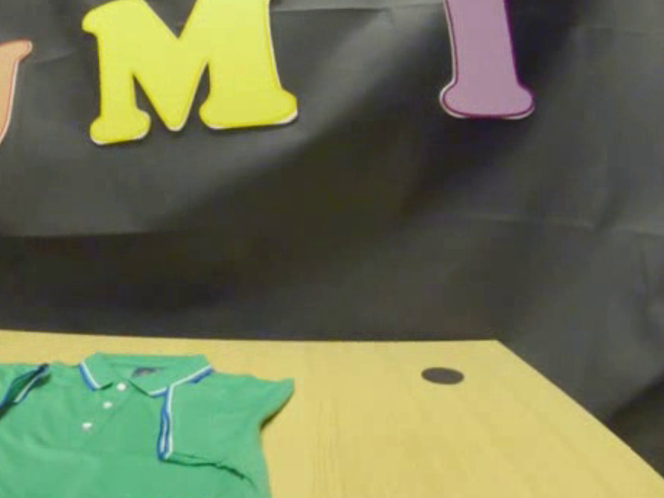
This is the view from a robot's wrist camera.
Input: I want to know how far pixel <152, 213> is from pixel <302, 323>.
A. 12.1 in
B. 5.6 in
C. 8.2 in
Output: A. 12.1 in
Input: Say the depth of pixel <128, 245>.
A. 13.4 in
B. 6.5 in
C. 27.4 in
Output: C. 27.4 in
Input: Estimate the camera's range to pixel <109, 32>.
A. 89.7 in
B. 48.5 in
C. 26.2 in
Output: C. 26.2 in
